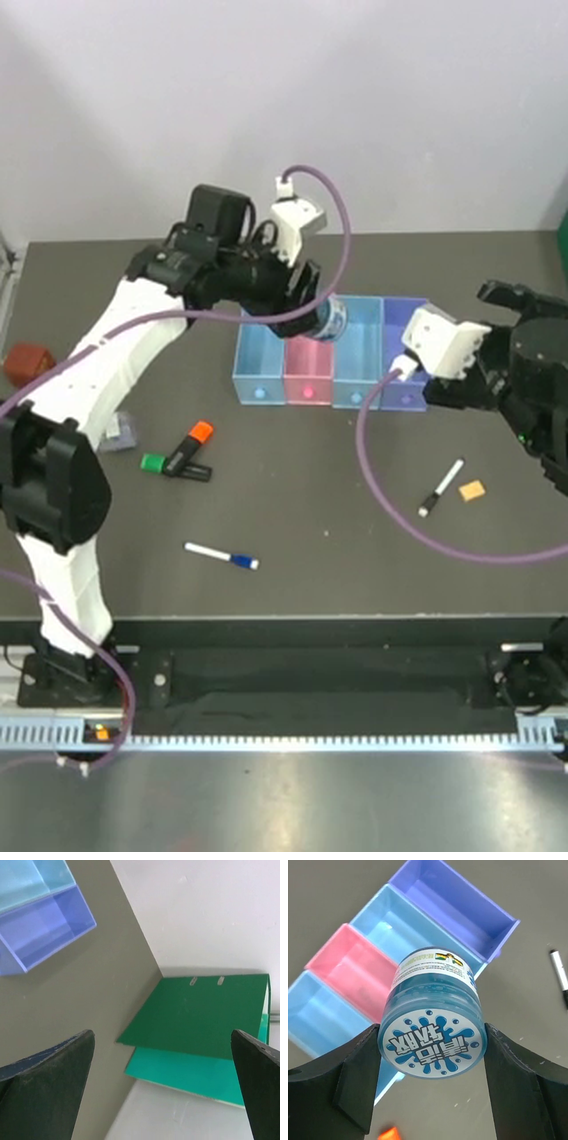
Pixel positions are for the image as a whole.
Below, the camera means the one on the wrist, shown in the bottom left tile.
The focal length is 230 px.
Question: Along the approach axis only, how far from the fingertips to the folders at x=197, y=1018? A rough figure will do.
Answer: Roughly 23 centimeters.

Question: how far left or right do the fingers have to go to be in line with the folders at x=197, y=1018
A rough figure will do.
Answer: Right: 7 centimeters.

